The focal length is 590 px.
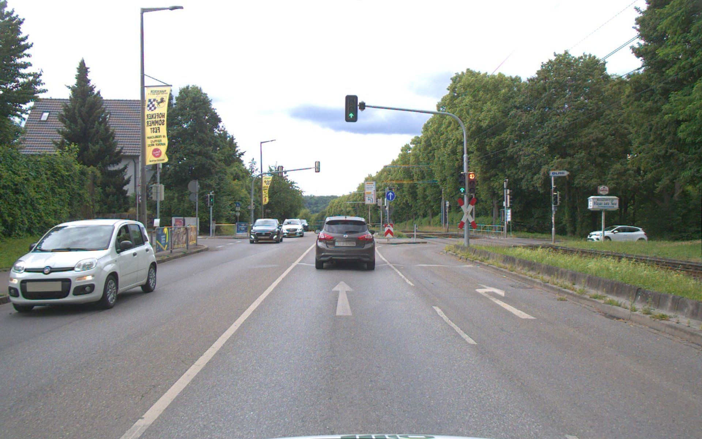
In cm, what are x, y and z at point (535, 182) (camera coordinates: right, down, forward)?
(1442, -261, 4754)

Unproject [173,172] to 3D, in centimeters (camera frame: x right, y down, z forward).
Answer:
(-1470, -335, 4729)

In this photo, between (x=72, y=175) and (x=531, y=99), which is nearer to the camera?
(x=72, y=175)

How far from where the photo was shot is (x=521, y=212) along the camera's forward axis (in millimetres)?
52548

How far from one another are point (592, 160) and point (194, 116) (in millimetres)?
33780

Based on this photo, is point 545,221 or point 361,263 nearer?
point 361,263

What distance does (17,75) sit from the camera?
20.3 metres

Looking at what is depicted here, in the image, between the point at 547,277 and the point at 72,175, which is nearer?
the point at 547,277

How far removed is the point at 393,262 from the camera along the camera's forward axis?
65.4ft

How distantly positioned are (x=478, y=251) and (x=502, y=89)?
116ft

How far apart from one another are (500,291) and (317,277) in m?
4.84

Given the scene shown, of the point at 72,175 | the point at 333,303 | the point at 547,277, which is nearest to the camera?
the point at 333,303

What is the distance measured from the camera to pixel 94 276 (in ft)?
33.7

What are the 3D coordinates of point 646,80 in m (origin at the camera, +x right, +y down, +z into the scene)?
(14.85, -6.61, 30.22)

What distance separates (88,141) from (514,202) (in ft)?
120

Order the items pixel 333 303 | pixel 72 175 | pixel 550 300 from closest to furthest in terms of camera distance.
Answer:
pixel 333 303 → pixel 550 300 → pixel 72 175

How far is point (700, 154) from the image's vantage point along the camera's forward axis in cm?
2785

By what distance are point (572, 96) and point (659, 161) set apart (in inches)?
629

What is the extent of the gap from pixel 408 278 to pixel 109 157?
129 ft

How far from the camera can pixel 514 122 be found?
48949 millimetres

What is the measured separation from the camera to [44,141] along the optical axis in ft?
185

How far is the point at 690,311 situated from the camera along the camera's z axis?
28.0 feet

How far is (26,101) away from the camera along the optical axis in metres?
20.6
